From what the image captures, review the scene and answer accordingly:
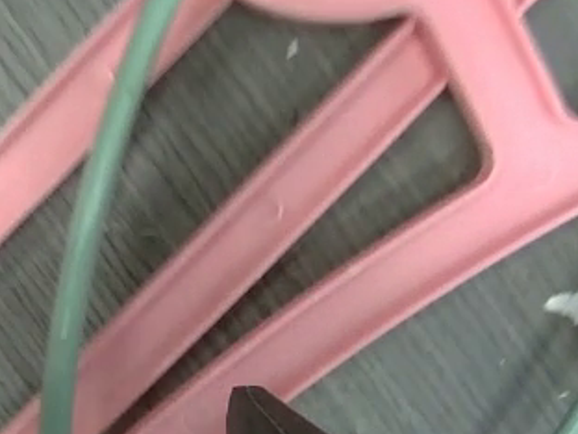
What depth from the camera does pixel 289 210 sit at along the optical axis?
17.4 cm

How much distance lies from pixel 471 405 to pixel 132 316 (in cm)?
7.9

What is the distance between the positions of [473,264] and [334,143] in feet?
0.124

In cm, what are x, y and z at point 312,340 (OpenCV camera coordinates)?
(0.4, 2.6, 17.6)

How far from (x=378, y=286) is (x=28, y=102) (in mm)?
84

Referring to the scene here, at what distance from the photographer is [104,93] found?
16.5 cm

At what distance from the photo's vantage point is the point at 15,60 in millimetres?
170

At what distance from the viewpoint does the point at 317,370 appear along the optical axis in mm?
174

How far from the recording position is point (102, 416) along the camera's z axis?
167 millimetres

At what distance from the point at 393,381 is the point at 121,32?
9.6cm

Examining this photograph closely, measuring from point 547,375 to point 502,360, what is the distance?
0.010 m

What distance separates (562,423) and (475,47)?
0.085 metres

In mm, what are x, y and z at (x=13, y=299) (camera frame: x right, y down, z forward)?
(-61, 18, 171)

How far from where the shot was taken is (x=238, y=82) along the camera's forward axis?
7.01 inches

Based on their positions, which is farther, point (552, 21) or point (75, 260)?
point (552, 21)

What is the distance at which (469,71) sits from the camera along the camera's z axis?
0.175 meters

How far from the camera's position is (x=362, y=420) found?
0.186 m

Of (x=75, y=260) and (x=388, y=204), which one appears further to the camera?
(x=388, y=204)

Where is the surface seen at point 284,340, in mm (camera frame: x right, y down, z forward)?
(-1, 26, 174)

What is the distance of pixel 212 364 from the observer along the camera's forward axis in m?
0.172
